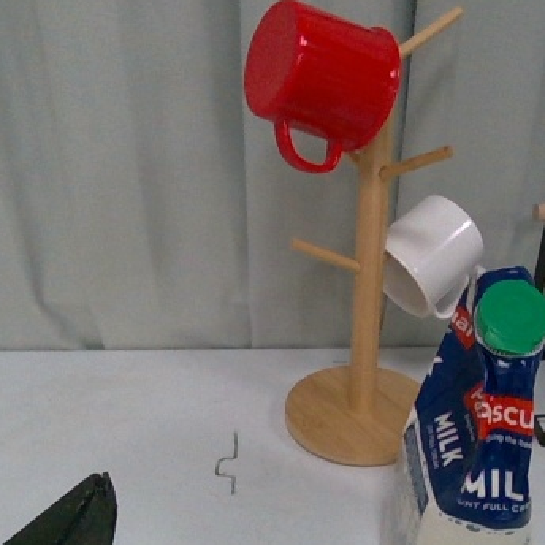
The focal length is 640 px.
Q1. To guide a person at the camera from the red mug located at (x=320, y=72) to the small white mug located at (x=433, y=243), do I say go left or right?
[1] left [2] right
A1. [2]

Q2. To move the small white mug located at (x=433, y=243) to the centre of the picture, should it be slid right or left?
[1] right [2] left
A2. [2]

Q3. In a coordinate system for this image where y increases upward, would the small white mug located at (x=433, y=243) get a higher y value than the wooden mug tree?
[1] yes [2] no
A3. [1]

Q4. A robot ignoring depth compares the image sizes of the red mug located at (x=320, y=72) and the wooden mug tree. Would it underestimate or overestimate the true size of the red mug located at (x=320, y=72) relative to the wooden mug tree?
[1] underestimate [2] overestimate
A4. [2]

